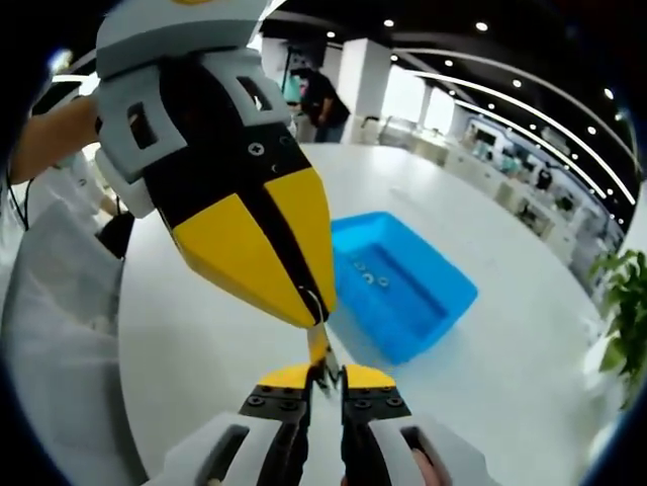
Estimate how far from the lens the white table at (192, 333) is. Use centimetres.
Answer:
18.0 centimetres
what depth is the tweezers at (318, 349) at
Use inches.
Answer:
3.4 inches
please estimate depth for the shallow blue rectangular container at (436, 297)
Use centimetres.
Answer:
24.4 centimetres
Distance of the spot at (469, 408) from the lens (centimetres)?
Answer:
14.7 centimetres
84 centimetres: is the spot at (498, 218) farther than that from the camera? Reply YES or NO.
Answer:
NO
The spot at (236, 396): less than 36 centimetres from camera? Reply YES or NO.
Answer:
YES
